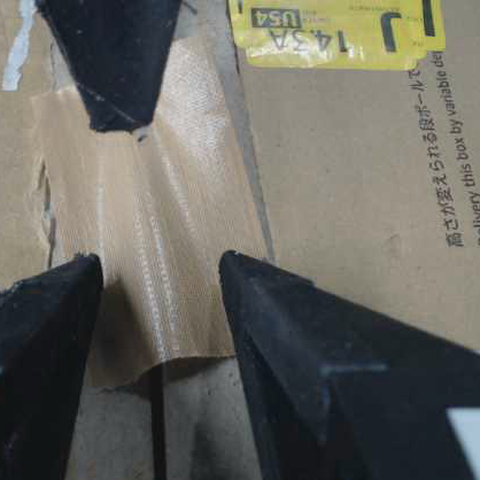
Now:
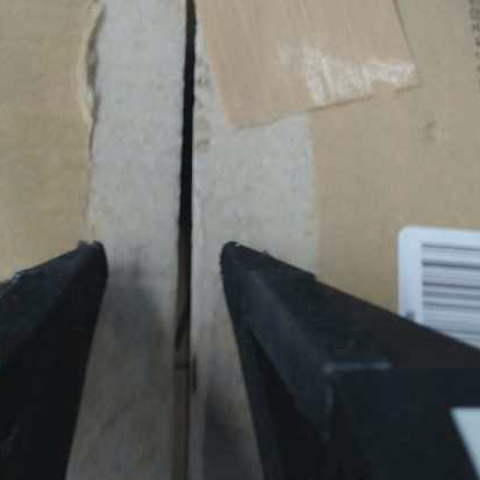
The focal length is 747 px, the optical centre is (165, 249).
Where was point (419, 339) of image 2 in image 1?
on the gripper
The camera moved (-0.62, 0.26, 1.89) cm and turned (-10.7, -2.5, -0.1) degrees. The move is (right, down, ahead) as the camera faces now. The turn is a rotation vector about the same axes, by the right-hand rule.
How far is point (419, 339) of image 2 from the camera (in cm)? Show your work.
In image 1: it moves with the camera, so can't triangulate
Depth by eye ≈ 9.2 cm
